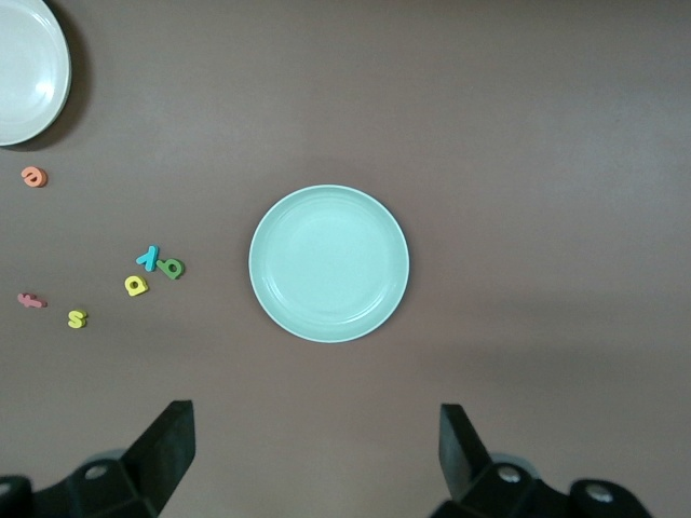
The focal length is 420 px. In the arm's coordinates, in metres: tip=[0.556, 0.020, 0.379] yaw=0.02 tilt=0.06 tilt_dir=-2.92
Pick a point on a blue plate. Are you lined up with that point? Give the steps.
Blue plate: pixel (329, 264)
Where the gripper would land: (352, 269)
Gap right in the image ≈ -0.030 m
Gap up in the image ≈ 0.007 m
Image right, in the arm's axes = (cos(yaw), sin(yaw)) = (cos(0.02), sin(0.02)) = (1.000, 0.020)
Image up, in the arm's axes = (-sin(yaw), cos(yaw)) = (-0.020, 1.000)
Move = gap right × image right + gap up × image up = -0.030 × (1.000, 0.020) + 0.007 × (-0.020, 1.000) = (-0.030, 0.006) m
Target = tip + move = (0.556, 0.020) + (-0.030, 0.006) = (0.526, 0.026) m
Length of the move = √((-0.030)² + 0.006²) = 0.031 m
Lined up (within 0.02 m)? 0.031 ≥ 0.02, so no
